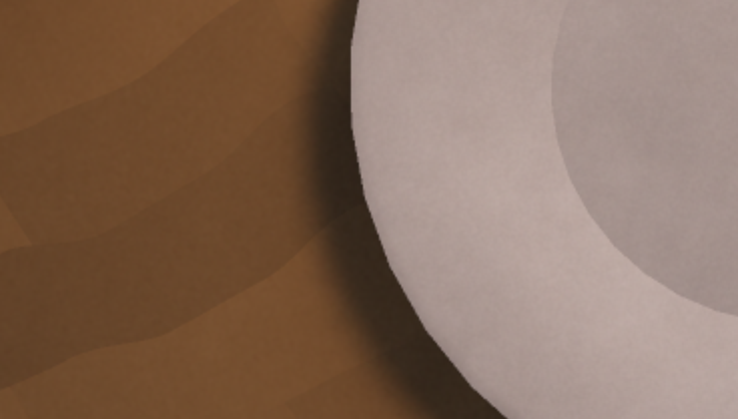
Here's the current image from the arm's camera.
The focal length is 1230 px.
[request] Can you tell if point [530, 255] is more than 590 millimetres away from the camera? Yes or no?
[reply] no
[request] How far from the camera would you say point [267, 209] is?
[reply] The range from the camera to point [267, 209] is 274 millimetres.
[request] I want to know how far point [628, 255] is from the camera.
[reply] The range from the camera to point [628, 255] is 249 millimetres.
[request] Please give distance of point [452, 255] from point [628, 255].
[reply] In the real scene, point [452, 255] and point [628, 255] are separated by 37 millimetres, point to point.
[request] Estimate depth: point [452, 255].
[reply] Relative to the camera, point [452, 255] sits at a depth of 247 millimetres.
